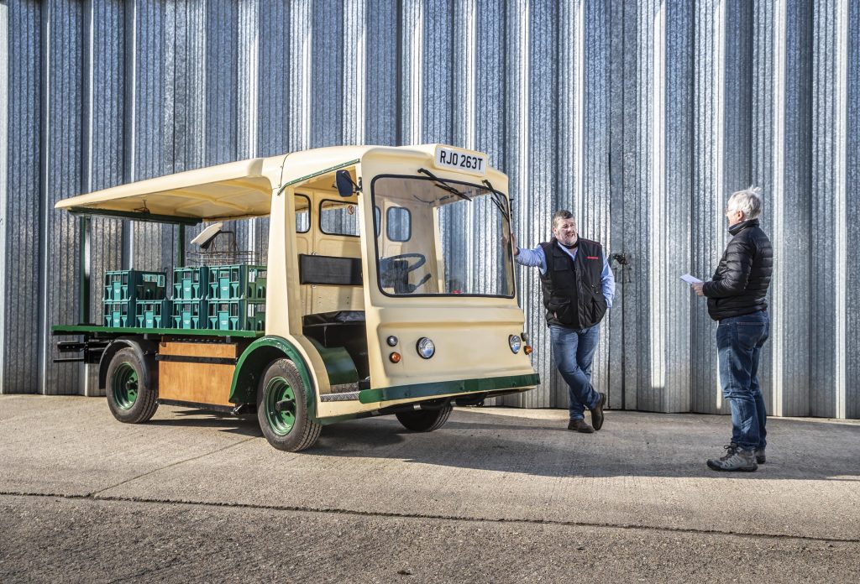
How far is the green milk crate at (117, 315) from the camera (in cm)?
822.3
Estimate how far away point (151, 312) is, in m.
7.895
